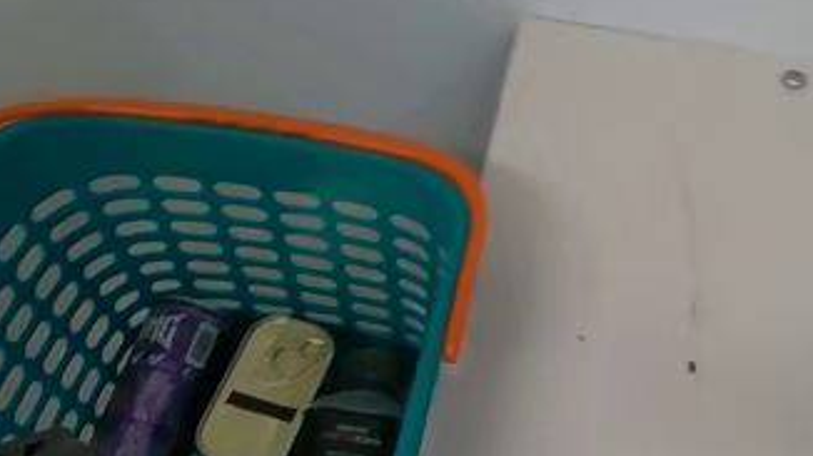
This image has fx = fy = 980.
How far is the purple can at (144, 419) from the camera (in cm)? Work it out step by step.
Actual span ~ 4.7 cm
Endpoints: (111, 406), (190, 438)
Span in the image = sqrt((190 - 111)**2 + (438 - 406)**2) = 85 px
Distance = focal length * actual span / span in the image = 980 * 4.7 / 85 = 54.2 cm
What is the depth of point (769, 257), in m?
0.52
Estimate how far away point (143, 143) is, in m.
0.51
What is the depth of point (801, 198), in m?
0.54
